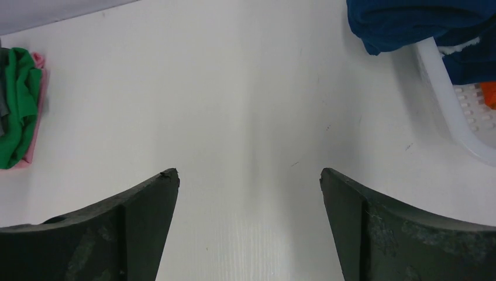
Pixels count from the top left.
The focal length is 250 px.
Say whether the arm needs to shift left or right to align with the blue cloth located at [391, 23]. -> right
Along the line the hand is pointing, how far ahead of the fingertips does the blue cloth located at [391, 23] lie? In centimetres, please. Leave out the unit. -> 14.1
